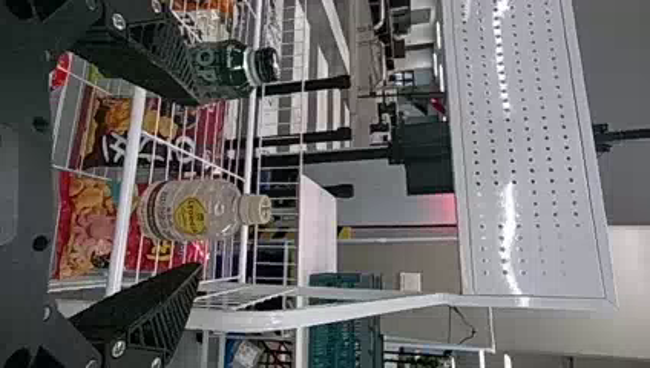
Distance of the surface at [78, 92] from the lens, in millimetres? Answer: About 564 mm from the camera.
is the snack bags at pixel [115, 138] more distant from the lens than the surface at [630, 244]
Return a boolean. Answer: False
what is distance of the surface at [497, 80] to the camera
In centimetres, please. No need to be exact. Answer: It's 50 cm away.
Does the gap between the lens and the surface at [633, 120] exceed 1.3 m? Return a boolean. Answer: True
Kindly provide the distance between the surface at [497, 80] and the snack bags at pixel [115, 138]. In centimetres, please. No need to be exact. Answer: About 62 cm apart.
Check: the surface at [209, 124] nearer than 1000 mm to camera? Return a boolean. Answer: True
